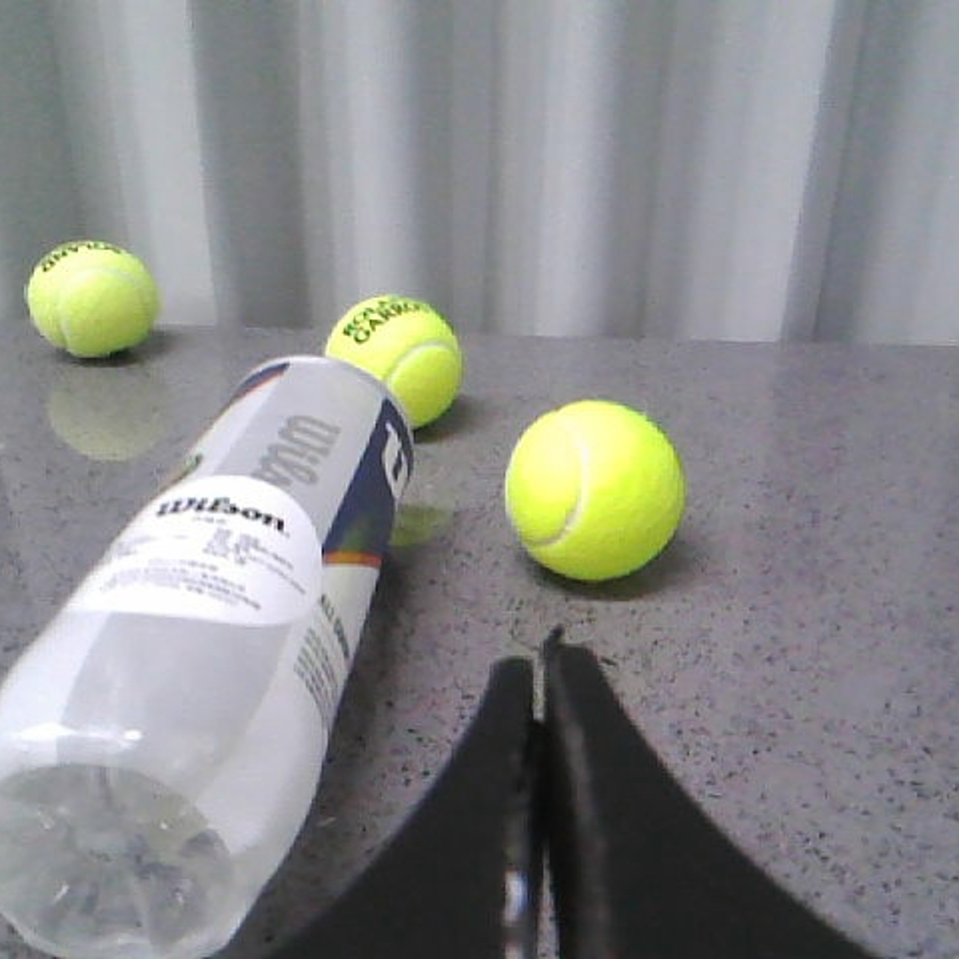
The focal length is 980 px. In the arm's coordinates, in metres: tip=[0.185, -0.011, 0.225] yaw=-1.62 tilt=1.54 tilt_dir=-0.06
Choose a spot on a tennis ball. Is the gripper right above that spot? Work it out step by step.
Tennis ball: at (594, 470)
Where the gripper would land: below the picture
Gap right in the picture ≈ 0.022 m
Gap up in the picture ≈ 0.223 m
Picture right, in the arm's axes = (cos(yaw), sin(yaw)) = (cos(-1.62), sin(-1.62)) = (-0.049, -0.999)
Picture up, in the arm's axes = (-sin(yaw), cos(yaw)) = (0.999, -0.049)
Move = gap right × picture right + gap up × picture up = 0.022 × (-0.049, -0.999) + 0.223 × (0.999, -0.049) = (0.222, -0.033) m
Target = tip + move = (0.185, -0.011) + (0.222, -0.033) = (0.407, -0.044) m
Distance to move = √(0.222² + (-0.033)²) = 0.224 m
Lined up (within 0.02 m)? 0.224 ≥ 0.02, so no
